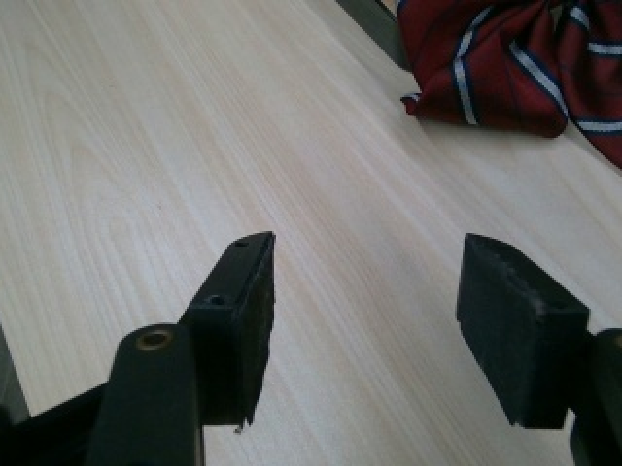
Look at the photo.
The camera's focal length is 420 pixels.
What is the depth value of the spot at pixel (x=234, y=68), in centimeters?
22.4

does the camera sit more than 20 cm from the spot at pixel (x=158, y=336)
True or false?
false

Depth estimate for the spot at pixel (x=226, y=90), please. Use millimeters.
221

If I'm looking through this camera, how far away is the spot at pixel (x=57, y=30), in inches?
10.1

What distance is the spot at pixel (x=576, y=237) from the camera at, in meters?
0.168

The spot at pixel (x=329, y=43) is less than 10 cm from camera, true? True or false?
false

